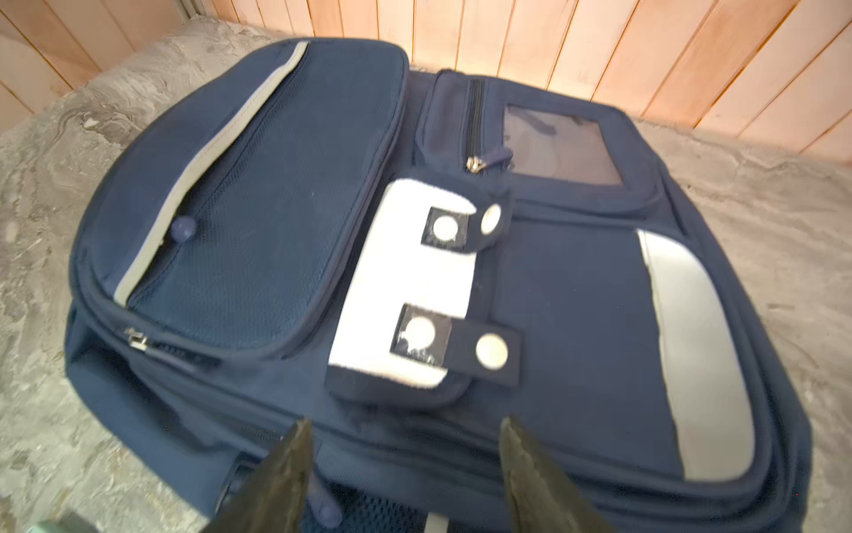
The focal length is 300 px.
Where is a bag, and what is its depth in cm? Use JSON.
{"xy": [388, 252], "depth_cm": 16.1}
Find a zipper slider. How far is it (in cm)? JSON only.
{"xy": [501, 154], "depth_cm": 20.5}
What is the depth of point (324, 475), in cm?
13.8
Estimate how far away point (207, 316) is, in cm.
14.6
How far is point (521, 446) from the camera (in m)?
0.080
